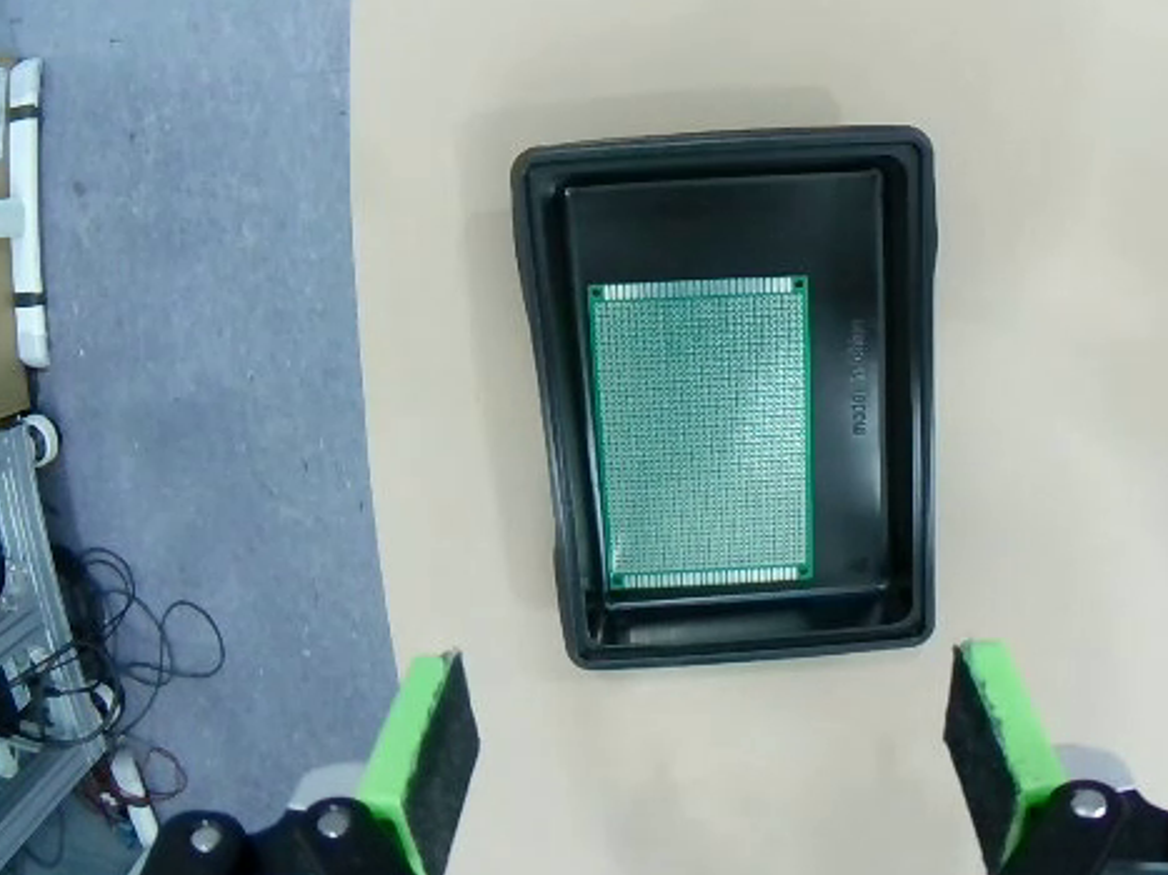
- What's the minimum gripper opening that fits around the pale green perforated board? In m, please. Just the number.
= 0.077
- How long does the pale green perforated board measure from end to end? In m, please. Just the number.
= 0.117
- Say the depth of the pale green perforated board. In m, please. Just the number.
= 0.326
